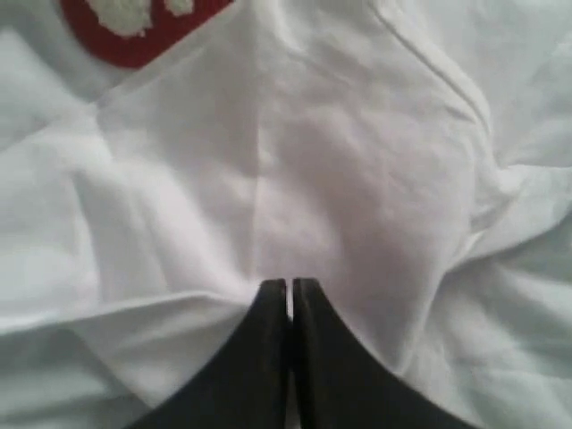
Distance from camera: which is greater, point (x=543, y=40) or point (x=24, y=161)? Point (x=543, y=40).
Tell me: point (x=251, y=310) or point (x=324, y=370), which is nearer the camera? Point (x=324, y=370).
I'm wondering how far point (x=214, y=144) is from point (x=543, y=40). Around 15 cm.
